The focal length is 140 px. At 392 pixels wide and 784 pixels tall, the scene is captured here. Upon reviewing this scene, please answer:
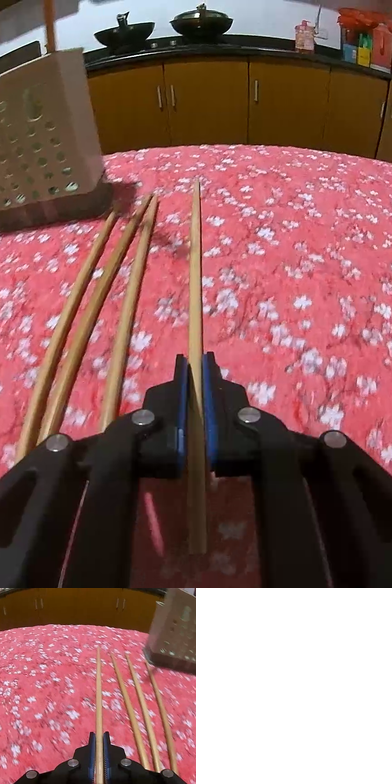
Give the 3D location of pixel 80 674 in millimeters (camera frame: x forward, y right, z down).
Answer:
(187, -24, -16)

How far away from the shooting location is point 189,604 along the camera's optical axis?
0.440 feet

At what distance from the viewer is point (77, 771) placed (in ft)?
0.209

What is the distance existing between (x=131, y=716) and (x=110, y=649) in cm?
14.2

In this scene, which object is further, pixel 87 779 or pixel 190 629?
pixel 190 629

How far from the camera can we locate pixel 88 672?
19.2 centimetres

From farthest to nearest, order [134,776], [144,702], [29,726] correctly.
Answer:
[144,702]
[29,726]
[134,776]

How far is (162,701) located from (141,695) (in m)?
0.032

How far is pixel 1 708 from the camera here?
13.6 centimetres

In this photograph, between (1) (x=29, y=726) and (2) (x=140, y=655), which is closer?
(1) (x=29, y=726)

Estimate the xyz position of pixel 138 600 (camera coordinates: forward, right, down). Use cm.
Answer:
(105.6, 37.6, -81.6)

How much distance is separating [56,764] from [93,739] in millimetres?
44

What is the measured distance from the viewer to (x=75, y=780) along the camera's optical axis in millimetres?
57

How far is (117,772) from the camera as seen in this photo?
0.206 ft

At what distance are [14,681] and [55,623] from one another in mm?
1244

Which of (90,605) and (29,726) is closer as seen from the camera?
(29,726)

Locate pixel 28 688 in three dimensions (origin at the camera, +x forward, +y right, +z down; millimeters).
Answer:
(162, -91, 1)

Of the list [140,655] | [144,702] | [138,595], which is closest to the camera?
[144,702]

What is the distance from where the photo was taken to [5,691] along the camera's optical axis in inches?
6.08

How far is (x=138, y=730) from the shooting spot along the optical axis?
0.132 metres

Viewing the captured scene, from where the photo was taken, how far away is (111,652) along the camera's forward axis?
23.8 cm

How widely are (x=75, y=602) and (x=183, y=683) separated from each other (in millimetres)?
1205

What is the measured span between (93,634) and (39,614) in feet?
3.809
